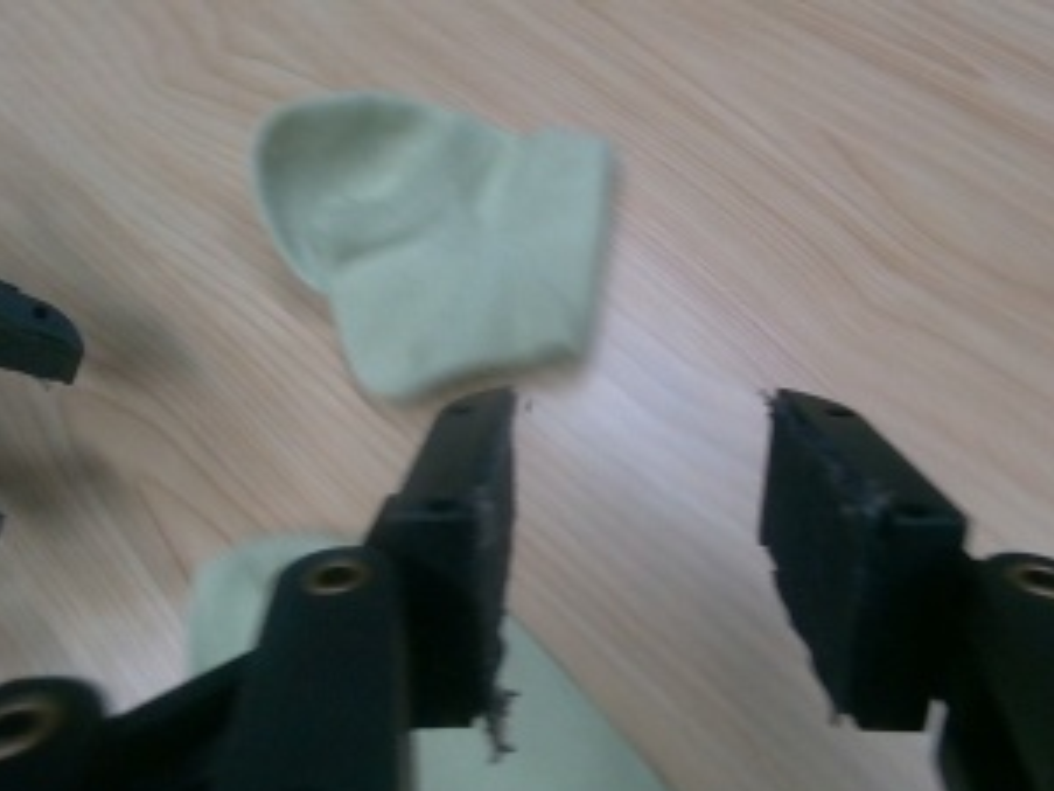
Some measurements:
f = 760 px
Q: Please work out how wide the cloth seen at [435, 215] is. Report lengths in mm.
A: Around 95 mm
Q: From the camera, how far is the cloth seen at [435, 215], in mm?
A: Around 222 mm
